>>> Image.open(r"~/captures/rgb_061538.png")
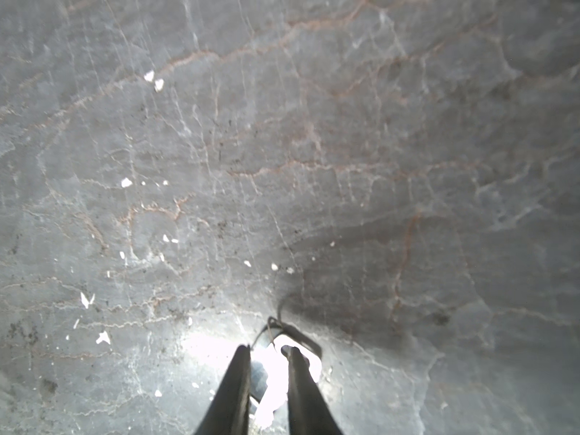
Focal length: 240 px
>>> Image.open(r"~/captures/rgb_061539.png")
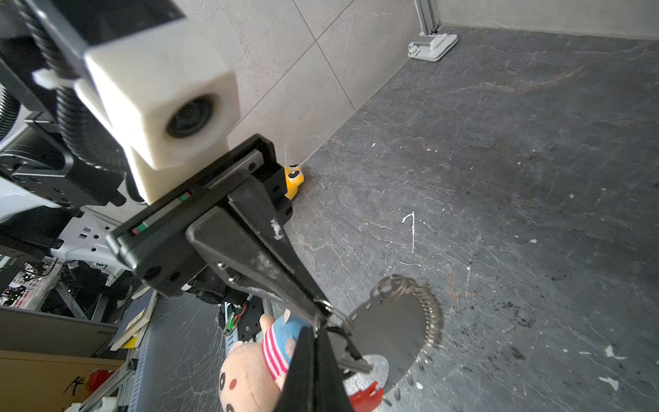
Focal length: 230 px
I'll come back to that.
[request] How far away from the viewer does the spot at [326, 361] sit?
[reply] The spot at [326, 361] sits about 7.1 cm away.
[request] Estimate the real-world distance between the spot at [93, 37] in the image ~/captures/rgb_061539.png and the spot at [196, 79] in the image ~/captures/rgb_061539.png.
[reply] My estimate is 2.2 cm.
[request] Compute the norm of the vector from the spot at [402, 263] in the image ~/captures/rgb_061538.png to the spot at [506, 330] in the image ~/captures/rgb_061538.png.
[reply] 4.1 cm
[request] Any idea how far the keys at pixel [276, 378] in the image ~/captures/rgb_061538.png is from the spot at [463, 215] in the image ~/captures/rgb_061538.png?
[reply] Roughly 10.5 cm in a straight line.
